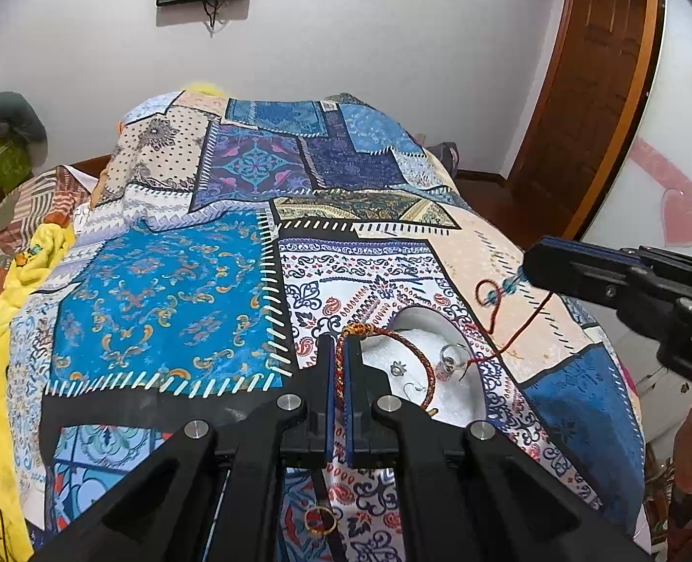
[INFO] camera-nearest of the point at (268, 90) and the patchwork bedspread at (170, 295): patchwork bedspread at (170, 295)
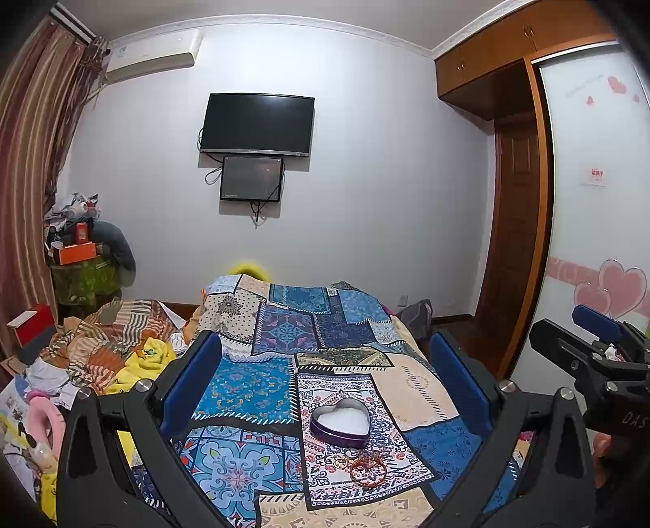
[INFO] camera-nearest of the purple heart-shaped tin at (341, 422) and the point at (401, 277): purple heart-shaped tin at (341, 422)
